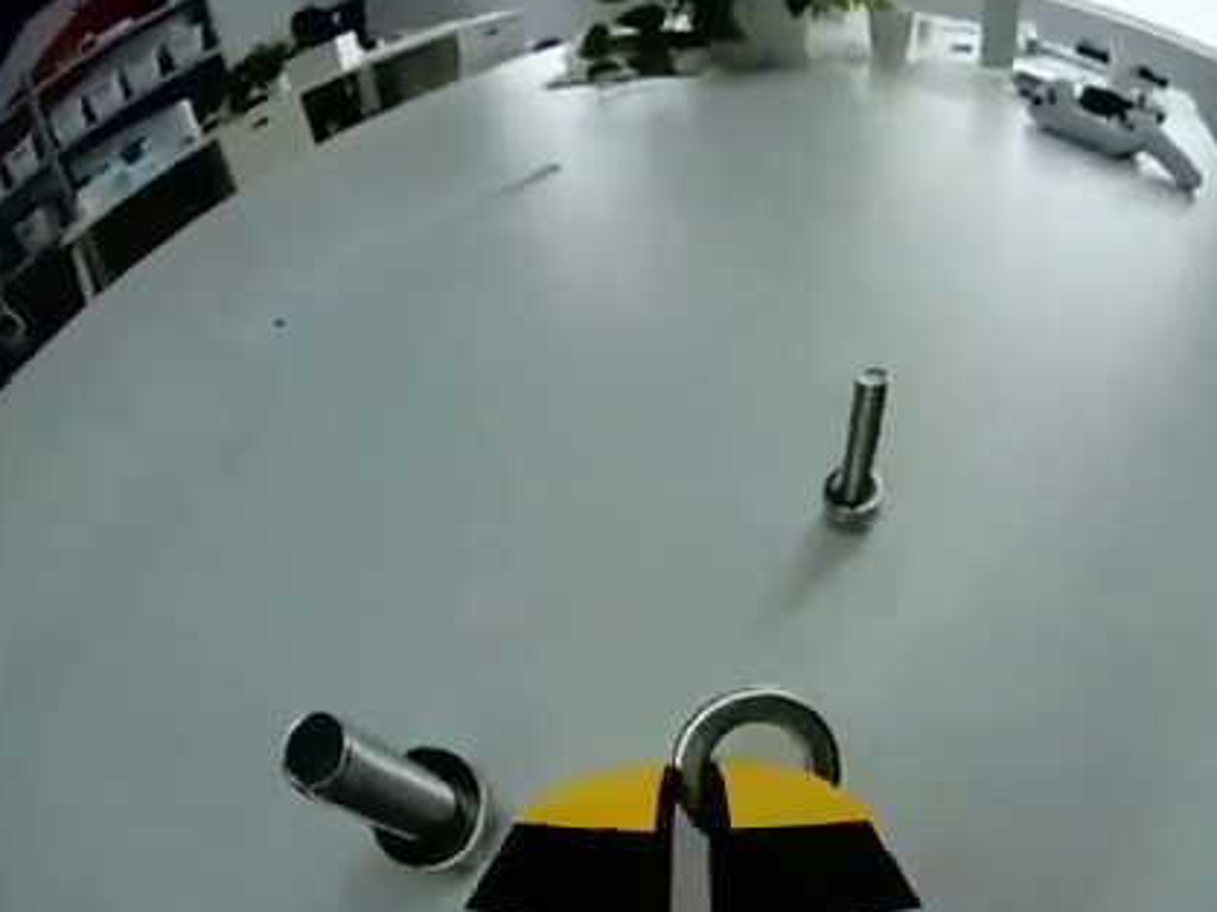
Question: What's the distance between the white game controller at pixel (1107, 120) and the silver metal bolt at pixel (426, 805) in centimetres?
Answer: 80.4 cm.

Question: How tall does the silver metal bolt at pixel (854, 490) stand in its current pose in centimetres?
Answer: 6.1 cm.

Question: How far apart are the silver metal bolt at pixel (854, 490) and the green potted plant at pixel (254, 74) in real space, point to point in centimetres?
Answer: 332.3 cm.

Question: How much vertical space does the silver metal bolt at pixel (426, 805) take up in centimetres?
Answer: 6.6 cm.

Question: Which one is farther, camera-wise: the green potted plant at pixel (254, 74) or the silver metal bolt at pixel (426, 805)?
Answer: The green potted plant.

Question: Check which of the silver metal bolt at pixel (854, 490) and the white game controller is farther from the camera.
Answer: The white game controller.

